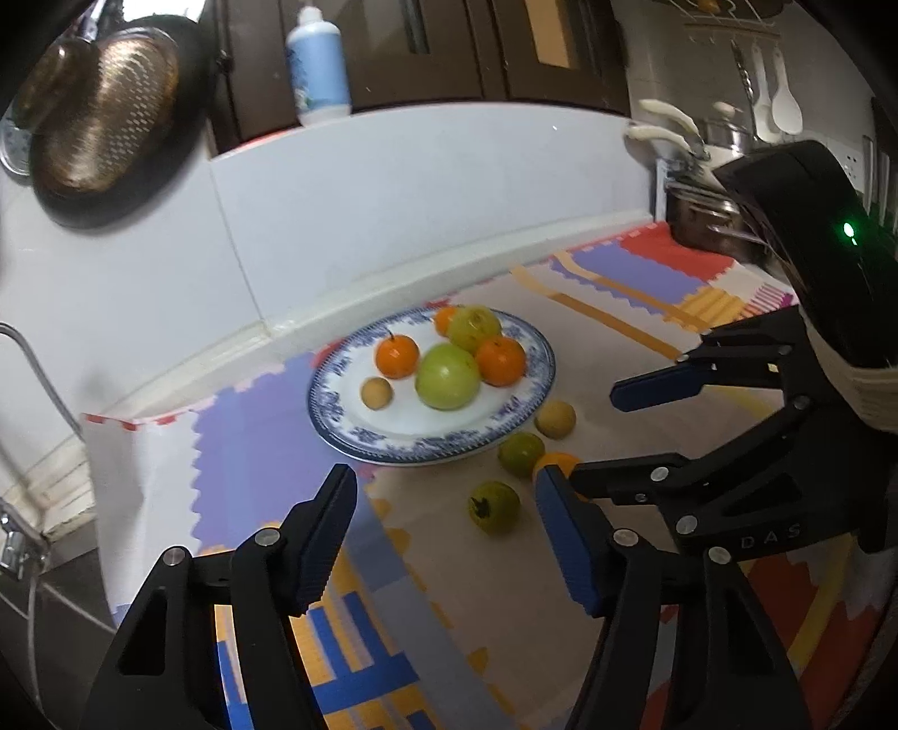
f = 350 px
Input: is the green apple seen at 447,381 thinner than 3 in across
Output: Yes
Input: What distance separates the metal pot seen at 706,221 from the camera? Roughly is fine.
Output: About 0.44 m
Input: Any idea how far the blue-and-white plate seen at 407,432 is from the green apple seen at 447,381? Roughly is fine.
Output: About 0.05 m
